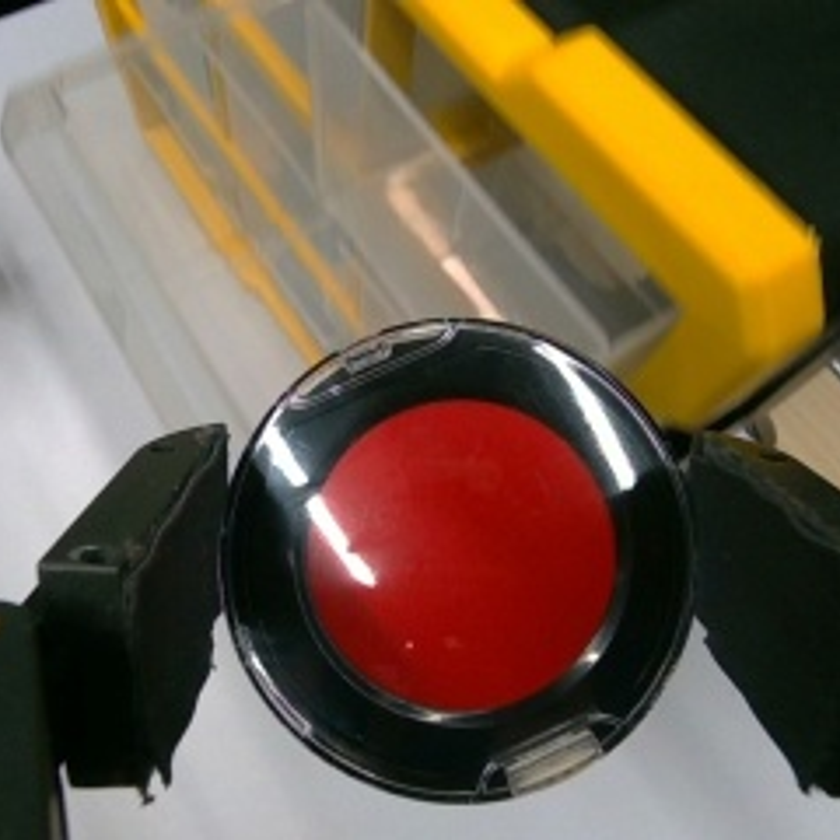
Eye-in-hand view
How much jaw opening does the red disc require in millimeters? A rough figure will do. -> 33 mm
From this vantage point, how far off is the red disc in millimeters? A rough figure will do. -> 82 mm
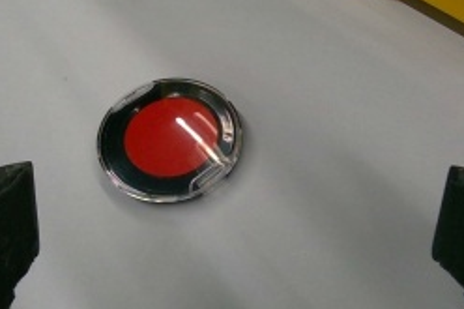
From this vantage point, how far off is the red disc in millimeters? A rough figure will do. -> 177 mm
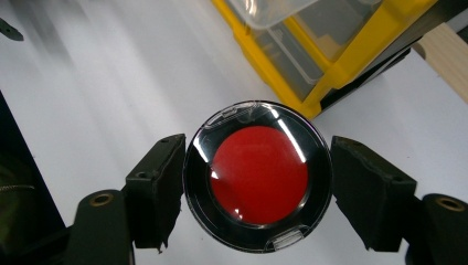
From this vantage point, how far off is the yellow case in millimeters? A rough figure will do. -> 130 mm
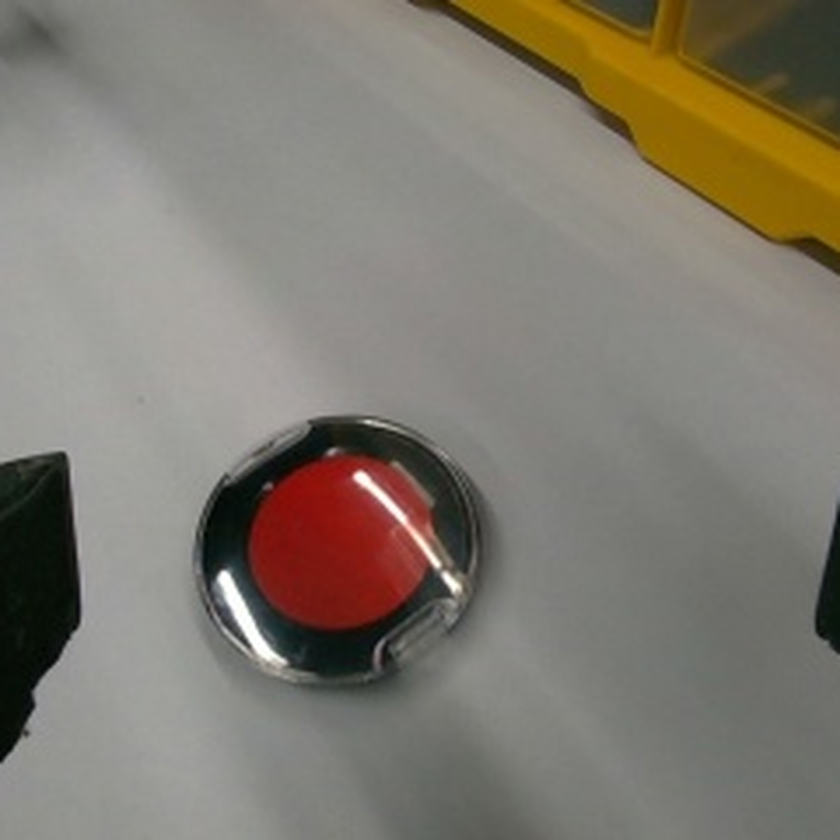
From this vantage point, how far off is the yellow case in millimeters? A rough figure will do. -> 191 mm
